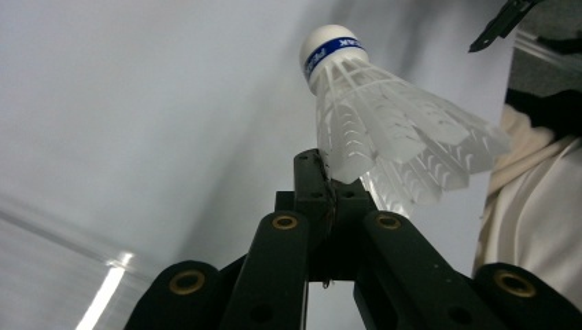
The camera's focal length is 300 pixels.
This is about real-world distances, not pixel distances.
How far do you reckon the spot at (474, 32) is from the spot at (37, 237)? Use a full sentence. Measured in 3D, the distance from the spot at (474, 32) to the spot at (37, 237) is 45.0 centimetres.
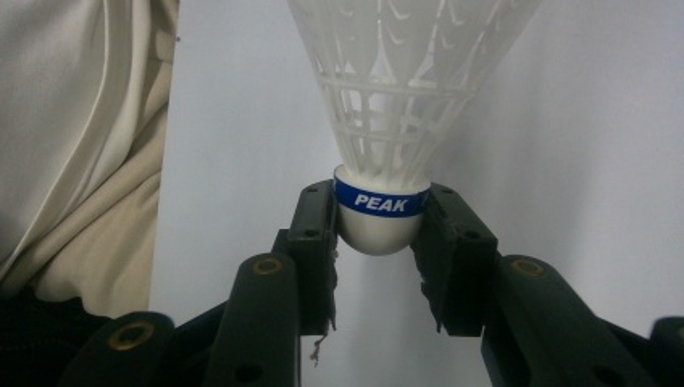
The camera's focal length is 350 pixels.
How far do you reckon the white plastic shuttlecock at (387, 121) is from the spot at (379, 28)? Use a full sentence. Measured in 3D, the distance from the white plastic shuttlecock at (387, 121) to the spot at (379, 28) is 1.6 centimetres.
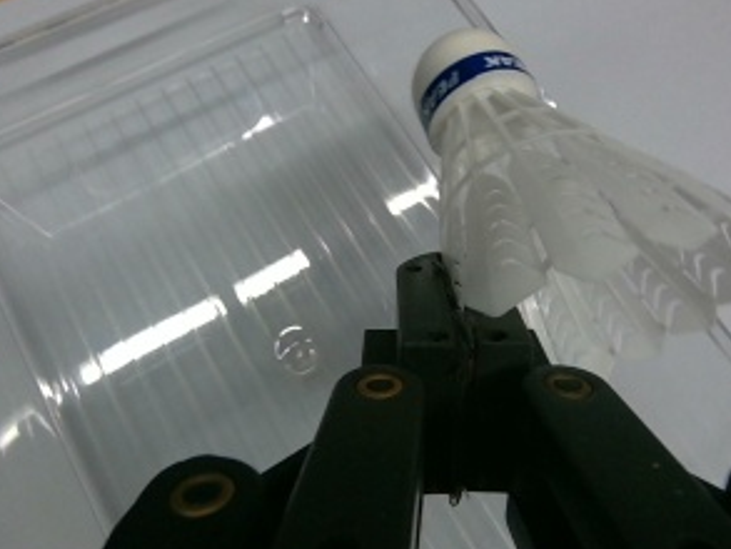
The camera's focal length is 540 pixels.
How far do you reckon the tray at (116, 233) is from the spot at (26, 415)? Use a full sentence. Measured in 3D, the distance from the tray at (116, 233) to the spot at (26, 415) is 6.5 centimetres.
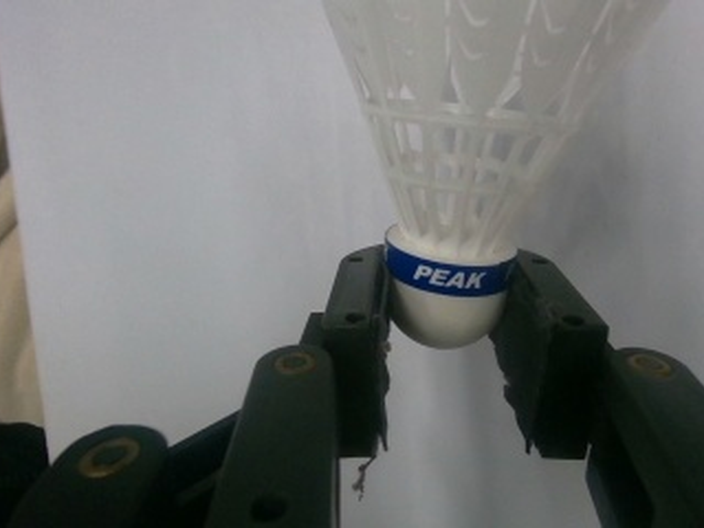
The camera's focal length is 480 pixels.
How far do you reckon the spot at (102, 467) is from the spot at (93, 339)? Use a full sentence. Measured in 3D, the distance from the spot at (102, 467) to the spot at (93, 339) is 12.8 centimetres.
